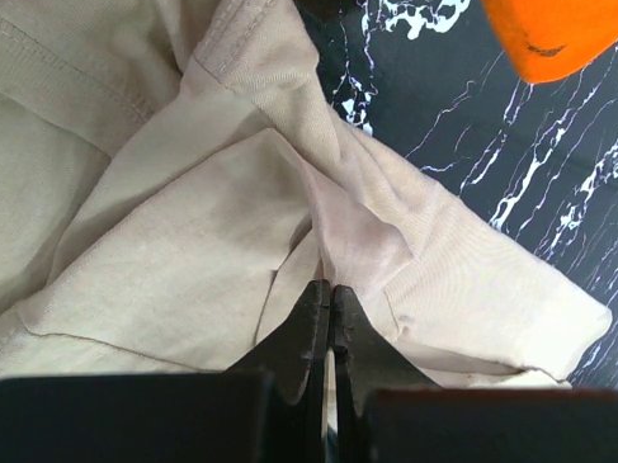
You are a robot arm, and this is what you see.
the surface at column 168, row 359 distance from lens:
20 centimetres
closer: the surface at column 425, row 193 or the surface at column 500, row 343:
the surface at column 425, row 193
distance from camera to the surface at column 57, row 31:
13 centimetres
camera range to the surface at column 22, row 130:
14 centimetres
